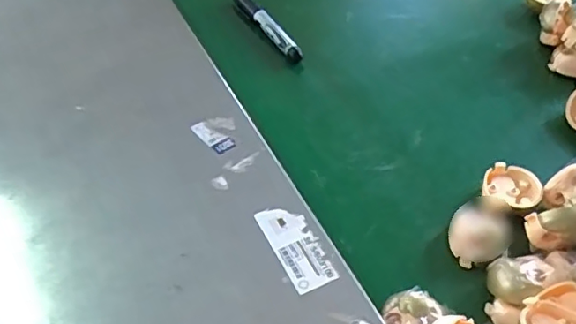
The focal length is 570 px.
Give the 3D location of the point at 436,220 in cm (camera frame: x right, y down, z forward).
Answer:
(12.4, 4.9, 46.6)

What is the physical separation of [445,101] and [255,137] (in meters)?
0.196

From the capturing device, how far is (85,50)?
0.557 meters

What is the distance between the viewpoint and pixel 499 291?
39.6cm

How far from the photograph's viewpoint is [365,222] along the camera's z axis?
0.471 metres

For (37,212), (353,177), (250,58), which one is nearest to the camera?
(37,212)

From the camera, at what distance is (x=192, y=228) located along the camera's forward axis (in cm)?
43.9

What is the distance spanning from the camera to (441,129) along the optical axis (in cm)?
53.0

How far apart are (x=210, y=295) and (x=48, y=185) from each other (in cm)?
17.5

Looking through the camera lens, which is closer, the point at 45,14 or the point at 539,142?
the point at 539,142

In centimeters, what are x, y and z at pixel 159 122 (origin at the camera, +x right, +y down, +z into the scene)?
(-11.6, -3.6, 52.8)

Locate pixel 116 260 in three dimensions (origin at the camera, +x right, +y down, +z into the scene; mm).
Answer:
(-126, 74, 430)

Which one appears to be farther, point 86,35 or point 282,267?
point 86,35

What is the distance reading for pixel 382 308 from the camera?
0.403 metres

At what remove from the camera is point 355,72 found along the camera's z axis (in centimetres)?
58.3

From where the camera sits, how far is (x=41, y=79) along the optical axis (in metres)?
0.537

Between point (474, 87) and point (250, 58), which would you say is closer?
point (474, 87)

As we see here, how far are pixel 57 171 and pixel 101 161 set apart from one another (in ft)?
0.116

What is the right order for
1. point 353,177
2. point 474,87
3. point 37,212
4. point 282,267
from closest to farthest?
1. point 282,267
2. point 37,212
3. point 353,177
4. point 474,87

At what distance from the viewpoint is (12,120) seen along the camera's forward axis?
1.705 ft

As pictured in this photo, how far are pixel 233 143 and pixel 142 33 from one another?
160mm

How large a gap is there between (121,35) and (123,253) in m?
0.235

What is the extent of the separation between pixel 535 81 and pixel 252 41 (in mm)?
305
